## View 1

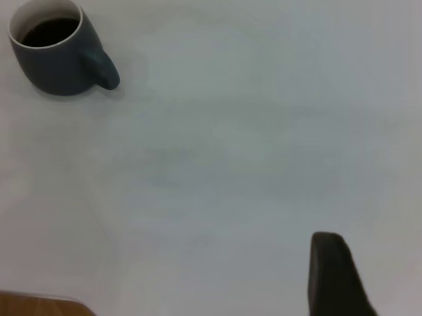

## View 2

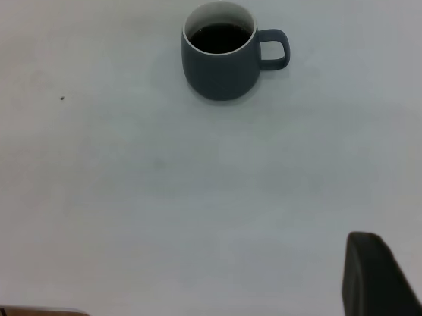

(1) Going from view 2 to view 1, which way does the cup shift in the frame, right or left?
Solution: left
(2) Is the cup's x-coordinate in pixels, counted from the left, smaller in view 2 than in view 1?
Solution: no
